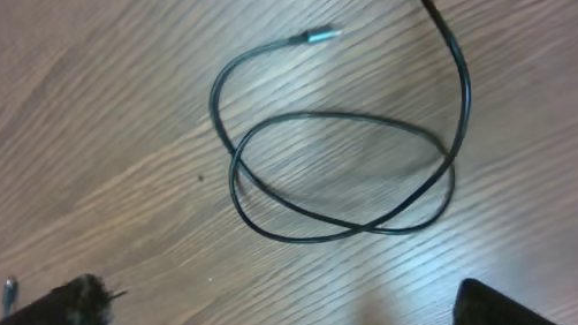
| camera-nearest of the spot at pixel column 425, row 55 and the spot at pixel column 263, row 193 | the spot at pixel column 425, row 55 |
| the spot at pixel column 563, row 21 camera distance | 28.1 centimetres |
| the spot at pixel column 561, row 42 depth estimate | 28.5 centimetres |
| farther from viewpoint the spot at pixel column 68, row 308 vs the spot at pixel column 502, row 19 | the spot at pixel column 502, row 19 |
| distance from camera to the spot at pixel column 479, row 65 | 29.7 centimetres |
